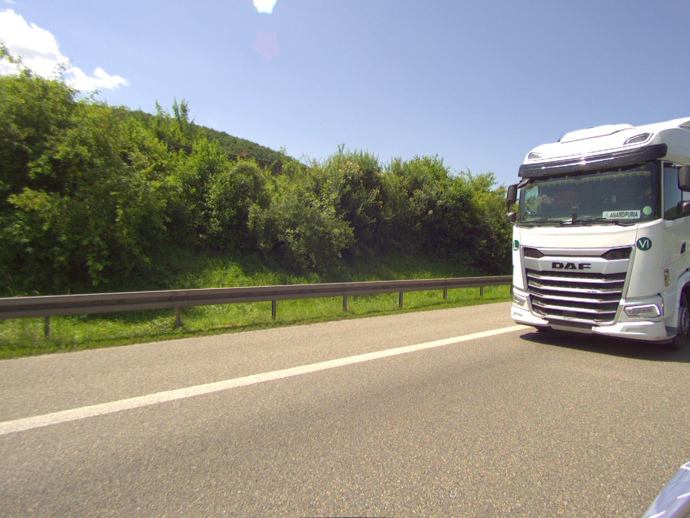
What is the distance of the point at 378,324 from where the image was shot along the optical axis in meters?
9.00

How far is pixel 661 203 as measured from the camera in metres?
6.32

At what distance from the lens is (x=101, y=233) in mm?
9590

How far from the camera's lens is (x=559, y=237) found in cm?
720

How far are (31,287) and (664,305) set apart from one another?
11.7m

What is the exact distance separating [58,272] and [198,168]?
5.25 meters

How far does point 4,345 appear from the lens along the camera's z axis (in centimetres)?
613

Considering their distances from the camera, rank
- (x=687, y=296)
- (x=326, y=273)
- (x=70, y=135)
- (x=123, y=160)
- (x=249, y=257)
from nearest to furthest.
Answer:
(x=687, y=296) → (x=70, y=135) → (x=123, y=160) → (x=249, y=257) → (x=326, y=273)

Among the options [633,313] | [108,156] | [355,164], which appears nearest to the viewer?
[633,313]

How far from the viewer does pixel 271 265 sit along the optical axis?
1347cm

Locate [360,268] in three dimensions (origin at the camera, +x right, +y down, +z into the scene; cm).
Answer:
(58, 35, 1584)

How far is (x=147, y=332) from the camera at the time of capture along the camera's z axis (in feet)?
24.4

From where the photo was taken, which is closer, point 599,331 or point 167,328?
point 599,331

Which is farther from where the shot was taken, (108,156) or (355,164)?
(355,164)

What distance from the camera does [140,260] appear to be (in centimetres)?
953

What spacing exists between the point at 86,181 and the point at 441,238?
14.3m

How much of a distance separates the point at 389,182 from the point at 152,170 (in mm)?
9726

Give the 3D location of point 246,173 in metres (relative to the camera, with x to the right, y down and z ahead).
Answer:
(-3.21, -2.67, 13.97)

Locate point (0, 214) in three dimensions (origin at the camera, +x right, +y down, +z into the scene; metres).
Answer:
(-7.26, -0.90, 9.11)

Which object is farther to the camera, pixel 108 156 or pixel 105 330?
pixel 108 156

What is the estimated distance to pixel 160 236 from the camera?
12243 millimetres

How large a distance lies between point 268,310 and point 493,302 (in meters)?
7.34

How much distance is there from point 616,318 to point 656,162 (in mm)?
2348
